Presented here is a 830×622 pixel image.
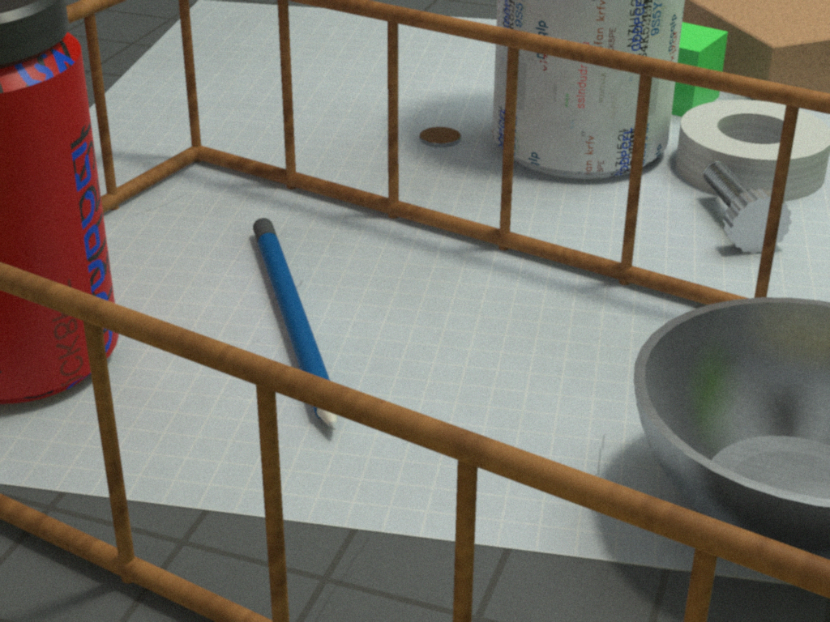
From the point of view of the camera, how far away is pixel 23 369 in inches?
15.68

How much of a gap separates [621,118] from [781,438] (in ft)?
0.606

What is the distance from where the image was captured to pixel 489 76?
25.56 inches

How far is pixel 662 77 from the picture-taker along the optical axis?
0.430 metres

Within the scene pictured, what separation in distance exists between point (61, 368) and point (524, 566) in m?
0.158

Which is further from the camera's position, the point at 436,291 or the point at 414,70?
the point at 414,70

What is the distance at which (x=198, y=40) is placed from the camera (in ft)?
2.266

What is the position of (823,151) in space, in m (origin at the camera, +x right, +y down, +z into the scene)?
(0.166, -0.065, 0.532)

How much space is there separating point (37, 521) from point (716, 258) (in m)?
0.268

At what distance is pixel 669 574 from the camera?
1.138 ft

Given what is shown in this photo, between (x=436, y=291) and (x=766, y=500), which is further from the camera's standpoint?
(x=436, y=291)

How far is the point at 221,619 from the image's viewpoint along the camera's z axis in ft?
1.066

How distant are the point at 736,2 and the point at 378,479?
0.384 meters

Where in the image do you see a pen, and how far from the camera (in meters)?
(291, 308), 0.446 meters

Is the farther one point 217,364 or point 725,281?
point 725,281

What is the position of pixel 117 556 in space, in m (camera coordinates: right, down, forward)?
(-0.078, 0.064, 0.341)

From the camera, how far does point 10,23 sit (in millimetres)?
351

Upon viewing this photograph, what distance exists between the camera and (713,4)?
0.653 meters
